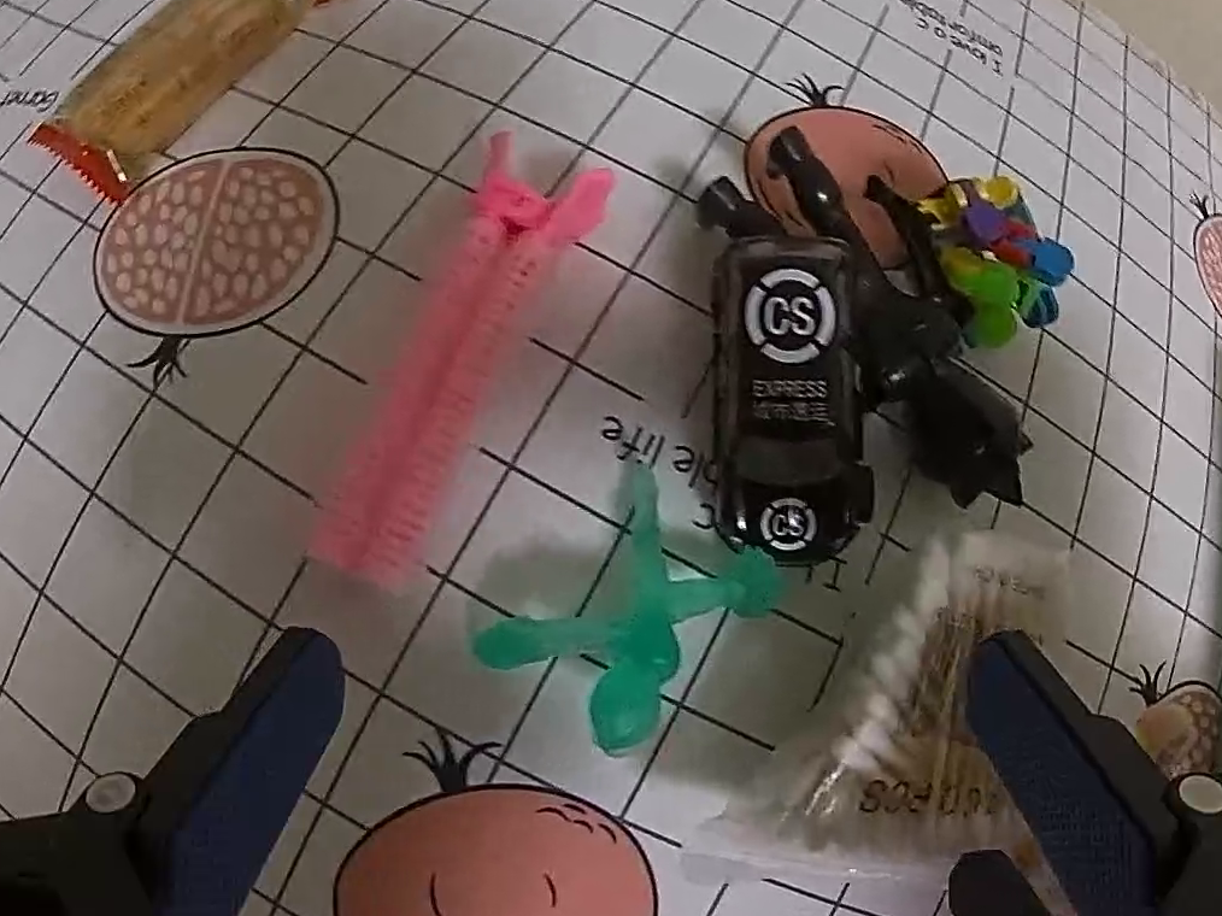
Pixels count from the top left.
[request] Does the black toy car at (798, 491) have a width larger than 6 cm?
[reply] no
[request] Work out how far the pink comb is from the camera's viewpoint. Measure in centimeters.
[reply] 13.2 cm
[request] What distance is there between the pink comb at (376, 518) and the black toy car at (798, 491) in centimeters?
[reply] 8.4 cm
